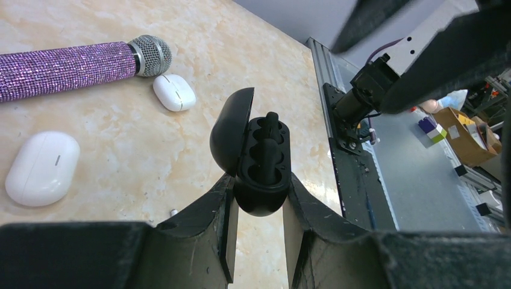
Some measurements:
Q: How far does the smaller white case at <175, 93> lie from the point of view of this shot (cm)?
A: 32.1
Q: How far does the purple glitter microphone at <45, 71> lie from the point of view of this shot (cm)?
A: 23.5
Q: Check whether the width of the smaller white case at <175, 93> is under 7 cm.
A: Yes
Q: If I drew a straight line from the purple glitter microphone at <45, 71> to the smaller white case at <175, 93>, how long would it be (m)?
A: 0.125
